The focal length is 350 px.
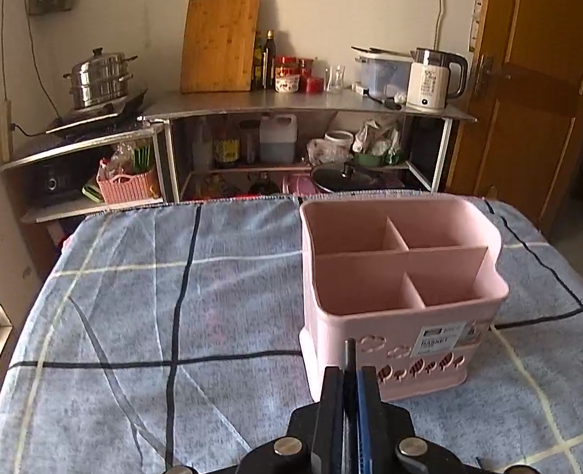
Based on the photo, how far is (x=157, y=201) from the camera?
4.043ft

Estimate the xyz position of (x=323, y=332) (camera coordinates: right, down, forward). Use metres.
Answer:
(0.020, 0.062, 0.225)

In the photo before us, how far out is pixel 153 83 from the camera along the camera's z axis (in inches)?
55.95

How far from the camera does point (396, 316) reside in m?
0.212

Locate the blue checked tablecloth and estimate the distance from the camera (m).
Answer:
[155,319], 0.349 m

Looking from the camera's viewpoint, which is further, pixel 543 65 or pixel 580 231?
pixel 580 231

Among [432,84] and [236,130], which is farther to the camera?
[236,130]

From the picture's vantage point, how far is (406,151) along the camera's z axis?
158.3cm

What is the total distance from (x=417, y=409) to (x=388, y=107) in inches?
44.36

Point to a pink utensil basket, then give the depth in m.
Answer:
(397, 274), 0.252 m

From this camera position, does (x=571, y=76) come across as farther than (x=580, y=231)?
No

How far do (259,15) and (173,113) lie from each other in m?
0.635

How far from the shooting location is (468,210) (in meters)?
0.275

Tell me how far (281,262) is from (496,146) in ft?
4.472

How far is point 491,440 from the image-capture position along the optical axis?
0.727 ft

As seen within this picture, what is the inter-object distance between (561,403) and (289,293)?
30.8cm

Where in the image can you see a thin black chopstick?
(350, 360)

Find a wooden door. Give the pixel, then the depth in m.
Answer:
(540, 54), 1.096 m

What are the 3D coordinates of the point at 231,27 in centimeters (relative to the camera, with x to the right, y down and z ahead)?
(-28.4, -88.5, 129.2)

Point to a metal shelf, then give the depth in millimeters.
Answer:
(311, 104), 1195 millimeters

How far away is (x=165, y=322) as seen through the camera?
34.5cm

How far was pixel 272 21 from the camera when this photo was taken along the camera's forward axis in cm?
134.2
